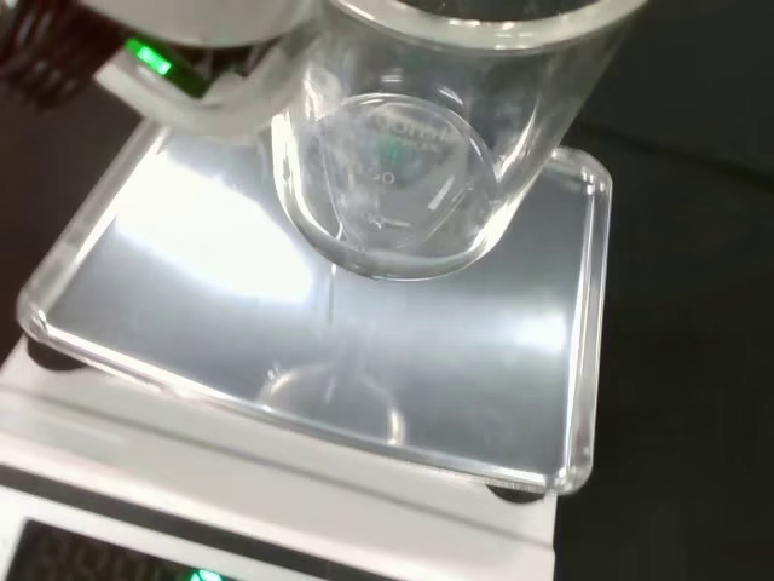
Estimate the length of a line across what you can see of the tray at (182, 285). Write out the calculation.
Real size: about 19.4 cm
Edges: (29, 283), (599, 324)
Size in the image = sqrt((599 - 29)^2 + (324 - 283)^2) = 571 px
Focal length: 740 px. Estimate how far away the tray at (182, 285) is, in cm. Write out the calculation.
Distance from the camera = focal length * real size / size in the image = 740 * 19.4 / 571 = 25.1 cm
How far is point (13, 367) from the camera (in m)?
0.24
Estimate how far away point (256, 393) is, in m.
0.23
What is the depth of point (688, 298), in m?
0.38
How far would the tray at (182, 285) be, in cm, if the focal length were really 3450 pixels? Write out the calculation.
Distance from the camera = focal length * real size / size in the image = 3450 * 19.4 / 571 = 117.2 cm
